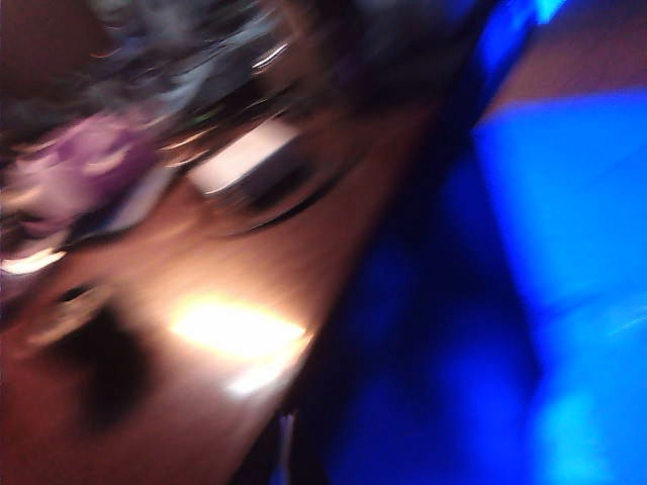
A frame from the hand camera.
(1) What is the depth value of the surface at [52, 456]? Round it.
Solution: 29 centimeters
(2) Distance of the surface at [533, 183] from the lens? Round it.
Solution: 30 centimeters
(3) distance camera the surface at [417, 49]
Round it.
Solution: 51 centimeters
(4) Which would the camera see as farther away: the surface at [343, 136] or the surface at [75, 375]?
Solution: The surface at [343, 136]
(5) Give the depth of the surface at [628, 102] relative to the camera. Round it.
Solution: 24 centimeters
